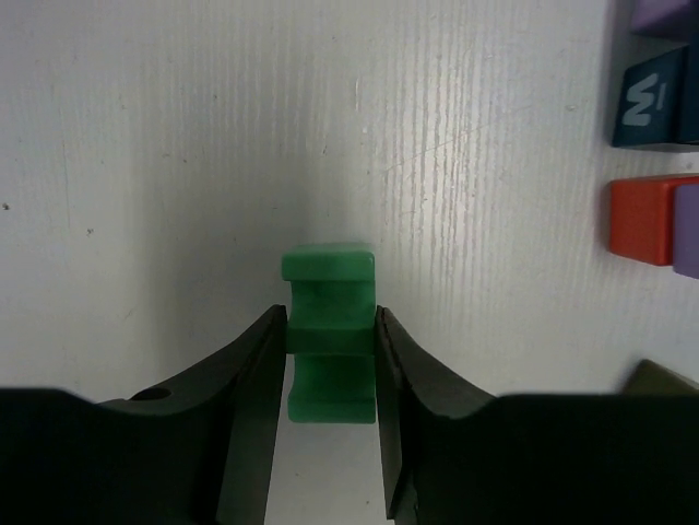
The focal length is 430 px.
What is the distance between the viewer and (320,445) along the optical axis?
192mm

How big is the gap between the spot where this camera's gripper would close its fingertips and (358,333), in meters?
0.012

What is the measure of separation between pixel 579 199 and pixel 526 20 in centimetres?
7.1

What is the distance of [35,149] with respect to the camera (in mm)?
166

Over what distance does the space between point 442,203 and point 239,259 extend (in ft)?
0.280

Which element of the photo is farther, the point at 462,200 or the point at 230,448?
the point at 462,200

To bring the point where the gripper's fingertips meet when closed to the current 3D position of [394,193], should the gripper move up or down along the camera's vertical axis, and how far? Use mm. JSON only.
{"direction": "up", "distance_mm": 47}

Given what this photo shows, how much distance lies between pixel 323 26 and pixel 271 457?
0.487 ft

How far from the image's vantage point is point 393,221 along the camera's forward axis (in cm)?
17.2

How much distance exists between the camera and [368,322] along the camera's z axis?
0.145 metres

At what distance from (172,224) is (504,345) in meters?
0.147

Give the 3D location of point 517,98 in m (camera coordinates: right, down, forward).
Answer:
(0.064, -0.065, 0.163)

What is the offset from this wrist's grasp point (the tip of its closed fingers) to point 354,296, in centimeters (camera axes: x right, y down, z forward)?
(0.8, -0.7, -0.4)

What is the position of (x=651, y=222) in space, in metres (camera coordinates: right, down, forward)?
(0.105, -0.016, 0.147)

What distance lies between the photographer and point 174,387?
0.259 feet

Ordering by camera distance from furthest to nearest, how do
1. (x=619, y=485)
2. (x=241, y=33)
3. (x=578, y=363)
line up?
(x=578, y=363), (x=241, y=33), (x=619, y=485)

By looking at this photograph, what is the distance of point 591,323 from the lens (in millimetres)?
181

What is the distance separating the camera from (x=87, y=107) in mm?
163

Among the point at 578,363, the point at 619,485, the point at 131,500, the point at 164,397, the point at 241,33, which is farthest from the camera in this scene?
the point at 578,363

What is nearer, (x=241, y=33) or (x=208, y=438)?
(x=208, y=438)

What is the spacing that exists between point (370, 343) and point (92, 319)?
12.2 centimetres

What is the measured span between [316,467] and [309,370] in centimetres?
7.2

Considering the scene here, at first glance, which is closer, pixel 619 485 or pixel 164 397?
pixel 619 485

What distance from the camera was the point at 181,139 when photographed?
166 mm

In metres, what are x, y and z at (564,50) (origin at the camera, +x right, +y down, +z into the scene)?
(0.081, -0.082, 0.159)

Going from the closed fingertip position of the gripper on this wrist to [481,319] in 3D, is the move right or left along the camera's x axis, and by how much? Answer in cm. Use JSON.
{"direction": "right", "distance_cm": 6.2}

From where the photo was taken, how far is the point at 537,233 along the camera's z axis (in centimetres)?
17.3
